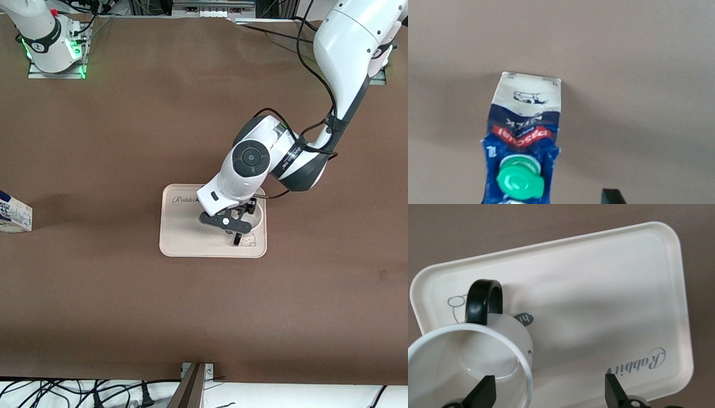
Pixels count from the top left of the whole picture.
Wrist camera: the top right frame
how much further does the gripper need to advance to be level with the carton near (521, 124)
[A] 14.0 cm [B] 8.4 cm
A
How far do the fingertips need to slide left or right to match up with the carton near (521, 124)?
0.8 cm to the right
